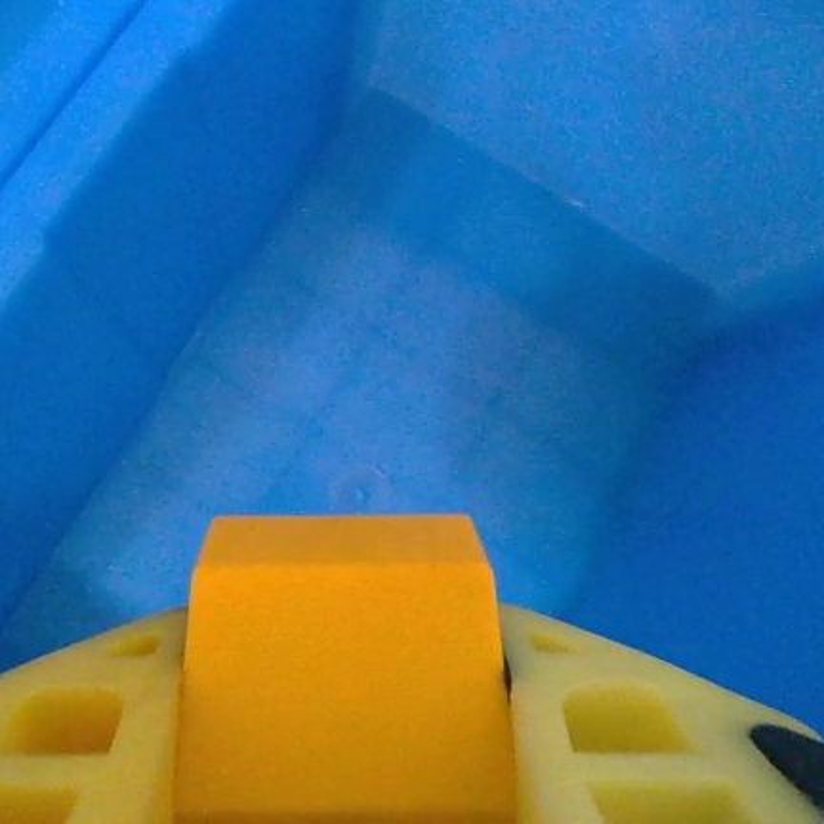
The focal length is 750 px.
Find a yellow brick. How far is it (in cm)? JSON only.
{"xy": [342, 699], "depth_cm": 7.2}
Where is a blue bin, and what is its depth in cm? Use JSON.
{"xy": [529, 222], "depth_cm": 22.8}
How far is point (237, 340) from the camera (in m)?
0.21
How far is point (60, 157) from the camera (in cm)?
10.9
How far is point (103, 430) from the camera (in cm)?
18.4
